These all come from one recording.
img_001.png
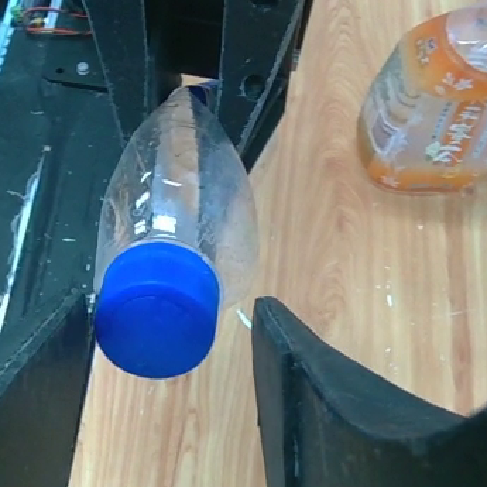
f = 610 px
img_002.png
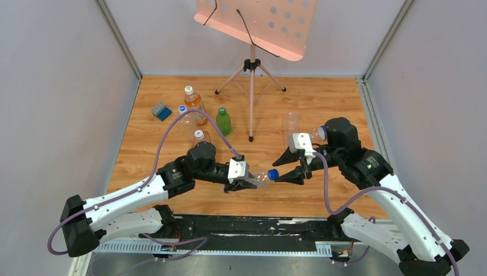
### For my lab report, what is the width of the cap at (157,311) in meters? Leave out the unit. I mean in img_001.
0.029

